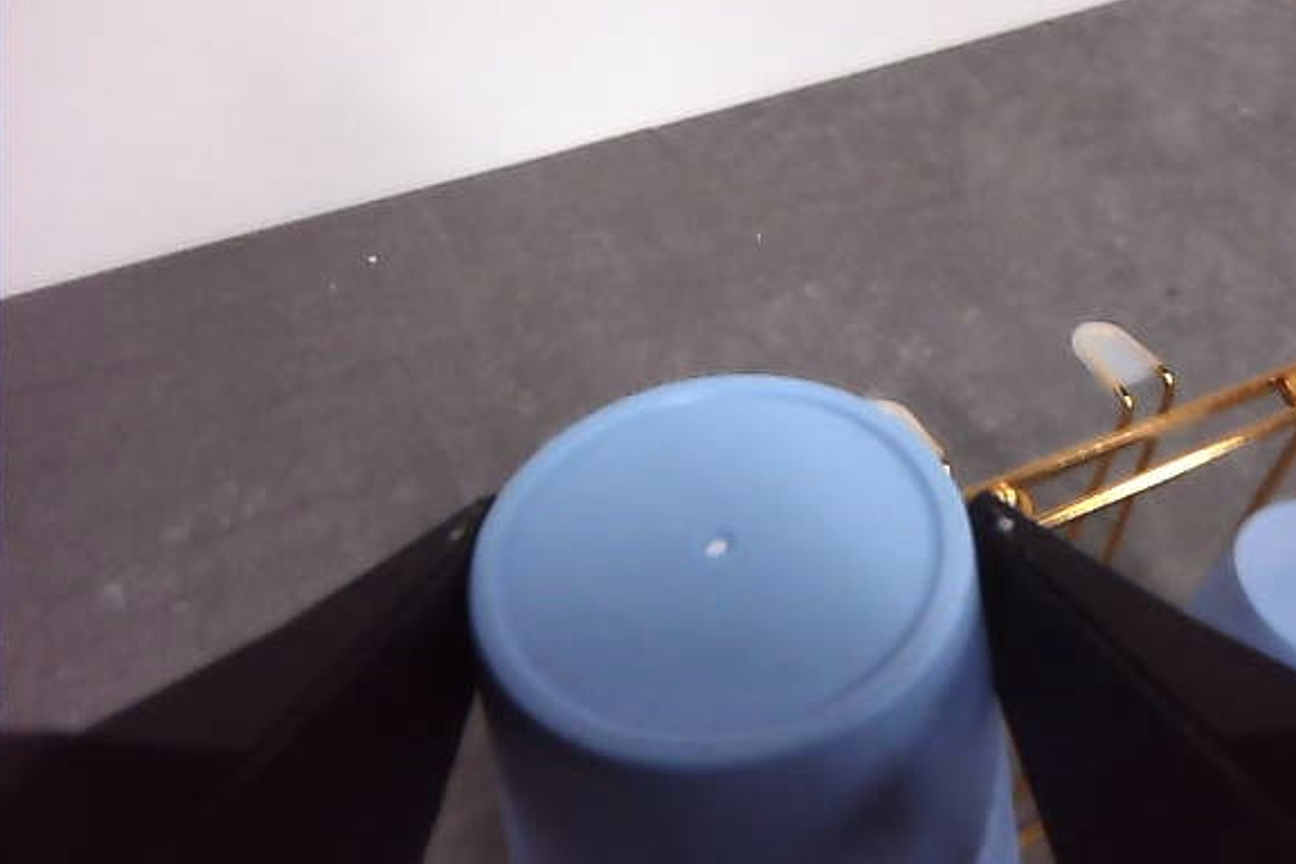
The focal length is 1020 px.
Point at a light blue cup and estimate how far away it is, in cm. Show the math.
Location: (727, 595)
Endpoints: (482, 661), (980, 606)
Size in the image = √((980 − 482)² + (661 − 606)²) = 501 px
Actual size ≈ 5.0 cm
Depth = focal length × actual size / size in the image = 1020 × 5.0 / 501 = 10.2 cm
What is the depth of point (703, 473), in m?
0.12
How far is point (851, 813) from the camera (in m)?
0.10
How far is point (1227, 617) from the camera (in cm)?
25.1
